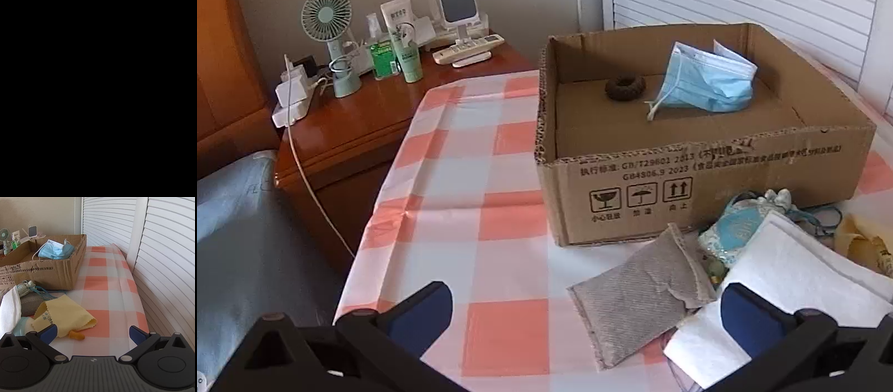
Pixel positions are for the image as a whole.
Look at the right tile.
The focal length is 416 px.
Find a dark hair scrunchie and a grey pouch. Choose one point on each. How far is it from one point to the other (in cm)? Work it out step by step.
Dark hair scrunchie: at (624, 87), depth ≈ 43.0 cm
Grey pouch: at (641, 292), depth ≈ 24.0 cm
Offset across the image ≈ 16.9 cm
Depth offset = 43.0 - 24.0 = 19.0 cm
Straight-line distance = √(offset across the image² + depth offset²) = √(16.9² + 19.0²) = 25.4 cm
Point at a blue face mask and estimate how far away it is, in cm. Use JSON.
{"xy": [708, 81], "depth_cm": 39.3}
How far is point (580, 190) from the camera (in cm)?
26.6
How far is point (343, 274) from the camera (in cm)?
66.1
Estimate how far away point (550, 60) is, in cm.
42.8
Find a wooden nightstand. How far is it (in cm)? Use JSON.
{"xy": [369, 137], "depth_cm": 57.0}
